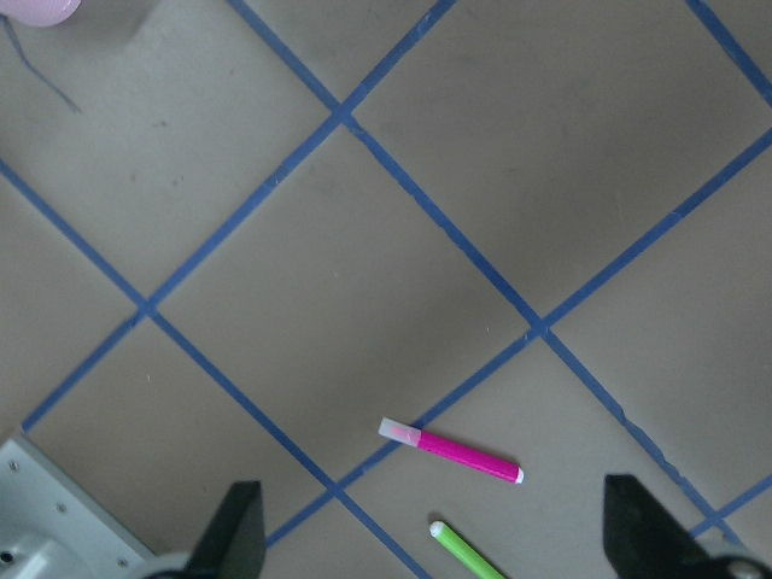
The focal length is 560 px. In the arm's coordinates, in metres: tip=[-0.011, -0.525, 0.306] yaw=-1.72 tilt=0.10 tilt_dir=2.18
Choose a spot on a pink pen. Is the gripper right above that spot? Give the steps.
Pink pen: at (497, 467)
Where the gripper would land: (429, 292)
Offset right in the image ≈ 0.057 m
Offset up in the image ≈ -0.156 m
Image right, in the arm's axes = (cos(yaw), sin(yaw)) = (cos(-1.72), sin(-1.72)) = (-0.149, -0.989)
Image up, in the arm's axes = (-sin(yaw), cos(yaw)) = (0.989, -0.149)
Move = offset right * image right + offset up * image up = 0.057 * (-0.149, -0.989) + (-0.156) * (0.989, -0.149) = (-0.163, -0.033) m
New position = tip + move = (-0.011, -0.525) + (-0.163, -0.033) = (-0.174, -0.558) m
Length of the move = sqrt((-0.163)^2 + (-0.033)^2) = 0.166 m
Lined up (within 0.02 m)? 0.166 >= 0.02, so no
